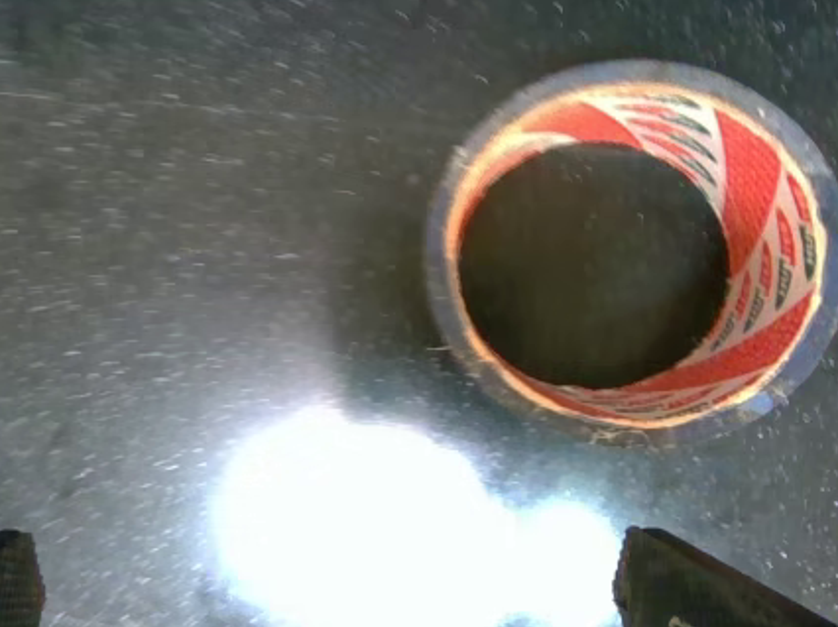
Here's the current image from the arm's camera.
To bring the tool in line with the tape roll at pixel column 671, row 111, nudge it right.
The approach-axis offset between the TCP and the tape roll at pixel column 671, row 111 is 3.7 inches.
